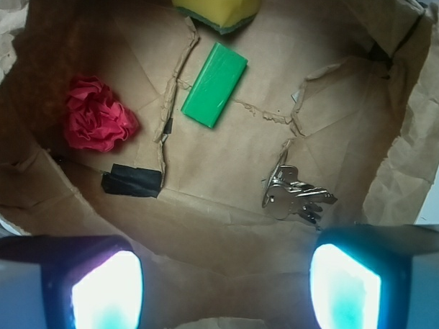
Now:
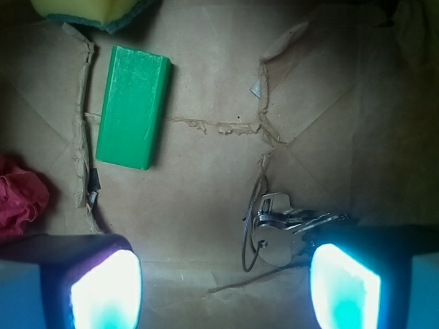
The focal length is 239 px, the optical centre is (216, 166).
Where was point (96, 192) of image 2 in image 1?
[167, 135]
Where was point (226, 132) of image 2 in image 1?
[268, 118]
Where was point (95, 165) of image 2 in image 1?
[173, 116]
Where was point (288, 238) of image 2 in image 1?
[289, 199]
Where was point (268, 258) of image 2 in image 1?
[272, 211]
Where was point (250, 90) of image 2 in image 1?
[291, 95]
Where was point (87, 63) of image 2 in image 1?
[190, 46]
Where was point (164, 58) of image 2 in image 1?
[245, 59]
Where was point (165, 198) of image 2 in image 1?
[213, 152]
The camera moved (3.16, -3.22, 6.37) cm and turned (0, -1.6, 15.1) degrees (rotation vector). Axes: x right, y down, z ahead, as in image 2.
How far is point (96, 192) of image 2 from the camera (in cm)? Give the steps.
Match in image 1: (167, 135)
Lens distortion: small
With the camera's turn undone = (167, 135) rotated by (0, 1.6, -15.1) degrees = (168, 148)
Disparity in x = 168 - 96 = 72 px
Pixels from centre = 168 - 216 = -48 px
Depth = (focal length * move right - pixels from centre * move ahead) / disparity = (239 * 3.16 - (-48) * 6.37) / 72 = (755.24 - (-305.76)) / 72 = 1061 / 72 = 14.7 cm
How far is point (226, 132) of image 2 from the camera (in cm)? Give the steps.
Match in image 1: (268, 118)
Lens distortion: small
With the camera's turn undone = (268, 118) rotated by (0, 1.6, -15.1) degrees = (261, 105)
Disparity in x = 261 - 226 = 35 px
Pixels from centre = 261 - 216 = 45 px
Depth = (focal length * move right - pixels from centre * move ahead) / disparity = (239 * 3.16 - 45 * 6.37) / 35 = (755.24 - 286.65) / 35 = 468.59 / 35 = 13.4 cm
